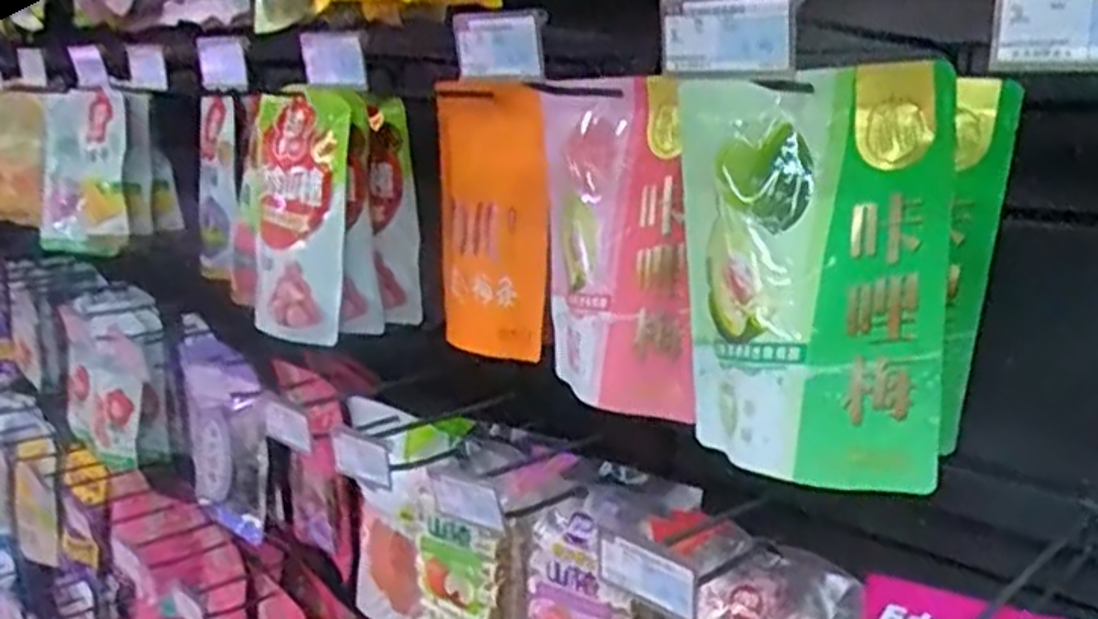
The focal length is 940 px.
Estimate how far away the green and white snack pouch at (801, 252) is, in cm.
57.2
